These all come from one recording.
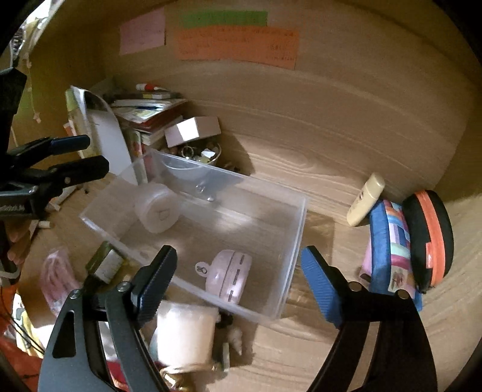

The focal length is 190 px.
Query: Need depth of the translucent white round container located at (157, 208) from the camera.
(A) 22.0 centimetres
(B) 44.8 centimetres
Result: (A) 22.0 centimetres
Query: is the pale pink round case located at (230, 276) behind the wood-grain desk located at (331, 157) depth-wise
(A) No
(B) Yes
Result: (A) No
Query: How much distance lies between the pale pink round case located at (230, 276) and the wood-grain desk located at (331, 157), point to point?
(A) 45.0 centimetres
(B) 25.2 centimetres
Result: (B) 25.2 centimetres
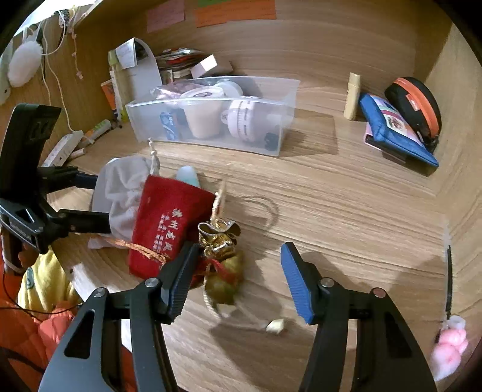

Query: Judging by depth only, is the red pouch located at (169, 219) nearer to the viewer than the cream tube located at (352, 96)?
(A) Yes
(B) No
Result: (A) Yes
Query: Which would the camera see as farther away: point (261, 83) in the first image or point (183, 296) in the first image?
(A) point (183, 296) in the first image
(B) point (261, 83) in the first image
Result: (B) point (261, 83) in the first image
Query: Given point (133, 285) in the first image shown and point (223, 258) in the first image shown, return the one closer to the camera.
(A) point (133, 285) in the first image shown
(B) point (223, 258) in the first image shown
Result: (A) point (133, 285) in the first image shown
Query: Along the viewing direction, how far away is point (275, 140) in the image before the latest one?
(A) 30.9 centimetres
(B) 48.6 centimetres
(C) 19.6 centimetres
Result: (A) 30.9 centimetres
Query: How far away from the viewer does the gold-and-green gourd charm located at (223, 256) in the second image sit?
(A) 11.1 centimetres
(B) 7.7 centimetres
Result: (A) 11.1 centimetres
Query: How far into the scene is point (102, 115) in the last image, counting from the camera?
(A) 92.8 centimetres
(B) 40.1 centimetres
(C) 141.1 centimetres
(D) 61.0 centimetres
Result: (B) 40.1 centimetres
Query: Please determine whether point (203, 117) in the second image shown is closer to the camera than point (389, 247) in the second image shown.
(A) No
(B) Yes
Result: (A) No
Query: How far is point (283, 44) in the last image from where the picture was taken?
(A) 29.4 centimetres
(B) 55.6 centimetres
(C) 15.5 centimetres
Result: (A) 29.4 centimetres
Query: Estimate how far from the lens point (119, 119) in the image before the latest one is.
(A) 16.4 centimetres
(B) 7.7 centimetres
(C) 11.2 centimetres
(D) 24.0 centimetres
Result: (D) 24.0 centimetres
